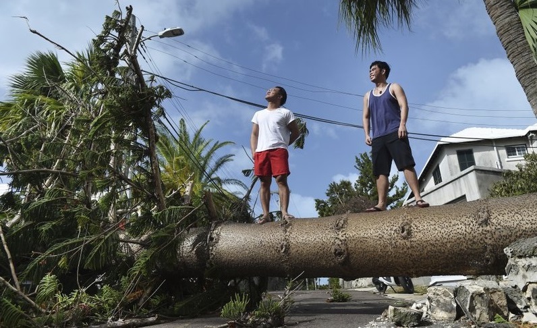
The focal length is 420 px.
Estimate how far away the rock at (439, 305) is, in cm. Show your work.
Edge pixels: (441, 286), (441, 320)
Actual size ~ 25.7 cm
Size in pixels = 320 - 286 = 34 px
Distance from the camera = focal length * actual size / size in pixels = 420 * 25.7 / 34 = 317.5 cm
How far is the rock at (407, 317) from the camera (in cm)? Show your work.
Edge pixels: (387, 314), (421, 318)
Actual size ~ 24.6 cm
Size in pixels = sqrt((421 - 387)**2 + (318 - 314)**2) = 34 px
Distance from the camera = focal length * actual size / size in pixels = 420 * 24.6 / 34 = 303.9 cm
